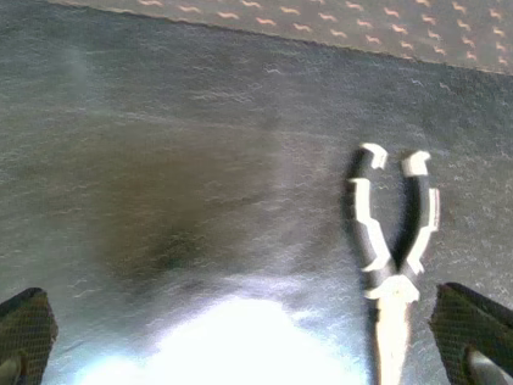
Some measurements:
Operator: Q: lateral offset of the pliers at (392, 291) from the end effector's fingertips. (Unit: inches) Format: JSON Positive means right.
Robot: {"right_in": 3.6}
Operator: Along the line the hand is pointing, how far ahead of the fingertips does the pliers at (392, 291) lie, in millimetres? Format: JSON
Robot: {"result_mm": 123}
